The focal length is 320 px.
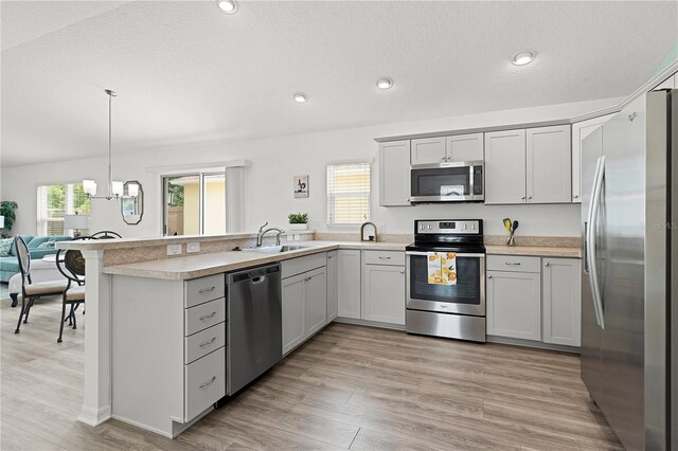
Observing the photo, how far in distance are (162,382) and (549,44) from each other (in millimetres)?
3873

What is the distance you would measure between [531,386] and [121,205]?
714 cm

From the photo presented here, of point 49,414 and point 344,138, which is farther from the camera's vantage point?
point 344,138

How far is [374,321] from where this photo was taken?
3.62m

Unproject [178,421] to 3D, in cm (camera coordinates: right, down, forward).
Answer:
(-90, 110, 177)

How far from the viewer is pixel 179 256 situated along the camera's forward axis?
248 cm

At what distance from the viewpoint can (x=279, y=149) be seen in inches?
196

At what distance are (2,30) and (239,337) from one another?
11.2 ft

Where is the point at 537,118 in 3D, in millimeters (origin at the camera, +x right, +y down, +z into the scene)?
(2289, -1239, 3633)

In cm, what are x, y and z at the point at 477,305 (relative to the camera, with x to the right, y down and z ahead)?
(138, 80, 316)

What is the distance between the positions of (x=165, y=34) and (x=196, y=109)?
140 centimetres

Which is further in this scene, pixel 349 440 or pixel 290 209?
pixel 290 209

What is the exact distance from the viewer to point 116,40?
320 cm

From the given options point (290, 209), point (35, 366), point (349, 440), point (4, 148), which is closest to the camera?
point (349, 440)

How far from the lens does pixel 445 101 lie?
12.1 ft

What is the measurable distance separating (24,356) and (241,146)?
12.1 feet

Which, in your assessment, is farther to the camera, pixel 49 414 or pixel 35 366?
pixel 35 366

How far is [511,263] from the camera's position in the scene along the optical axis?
3.08 m

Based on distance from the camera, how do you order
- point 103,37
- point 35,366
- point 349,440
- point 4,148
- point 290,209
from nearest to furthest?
1. point 349,440
2. point 35,366
3. point 103,37
4. point 290,209
5. point 4,148

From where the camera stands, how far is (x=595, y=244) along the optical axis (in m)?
1.82

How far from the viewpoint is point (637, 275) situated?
145 centimetres

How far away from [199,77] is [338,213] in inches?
95.0

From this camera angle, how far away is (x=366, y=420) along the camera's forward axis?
1.93m
